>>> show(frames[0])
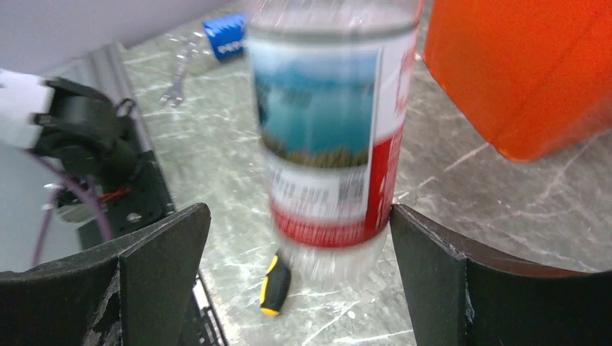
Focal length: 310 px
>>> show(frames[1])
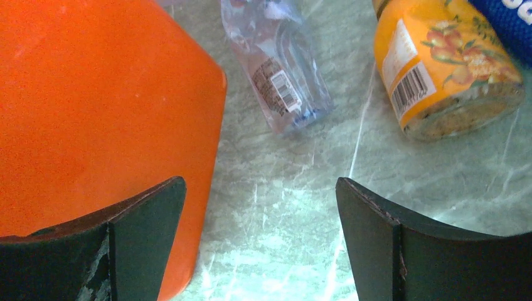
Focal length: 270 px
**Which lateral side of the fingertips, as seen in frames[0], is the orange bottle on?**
right

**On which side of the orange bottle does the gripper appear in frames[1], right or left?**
left

